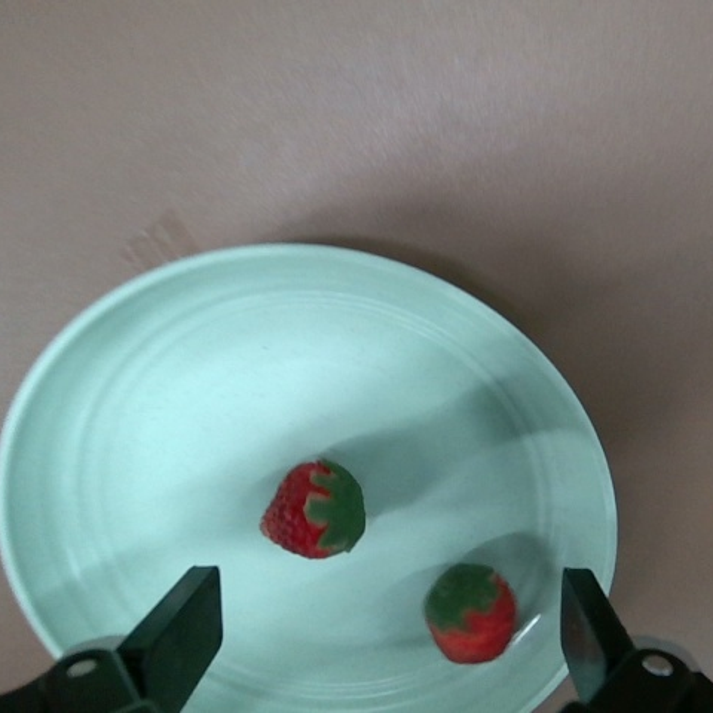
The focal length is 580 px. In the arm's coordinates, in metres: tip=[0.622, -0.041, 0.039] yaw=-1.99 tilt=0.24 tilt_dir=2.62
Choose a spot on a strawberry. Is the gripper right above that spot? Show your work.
Strawberry: at (314, 519)
Going straight down, the gripper lands at: (401, 508)
Error right in the picture ≈ -0.025 m
Error up in the picture ≈ 0.010 m
Picture right, in the arm's axes = (cos(yaw), sin(yaw)) = (cos(-1.99), sin(-1.99)) = (-0.407, -0.913)
Picture up, in the arm's axes = (-sin(yaw), cos(yaw)) = (0.913, -0.407)
Move = error right · picture right + error up · picture up = -0.025 · (-0.407, -0.913) + 0.010 · (0.913, -0.407) = (0.019, 0.019) m
Target = tip + move = (0.622, -0.041) + (0.019, 0.019) = (0.641, -0.022) m
Length of the move = √(0.019² + 0.019²) = 0.027 m
Lined up (within 0.02 m)? 0.027 ≥ 0.02, so no
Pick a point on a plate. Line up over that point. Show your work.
Plate: at (235, 364)
Going straight down, the gripper lands at: (401, 508)
Error right in the picture ≈ -0.051 m
Error up in the picture ≈ 0.053 m
Picture right, in the arm's axes = (cos(yaw), sin(yaw)) = (cos(-1.99), sin(-1.99)) = (-0.407, -0.913)
Picture up, in the arm's axes = (-sin(yaw), cos(yaw)) = (0.913, -0.407)
Move = error right · picture right + error up · picture up = -0.051 · (-0.407, -0.913) + 0.053 · (0.913, -0.407) = (0.069, 0.025) m
Target = tip + move = (0.622, -0.041) + (0.069, 0.025) = (0.691, -0.016) m
Length of the move = √(0.069² + 0.025²) = 0.073 m
Lined up before moving (within 0.02 m)? 0.073 ≥ 0.02, so no
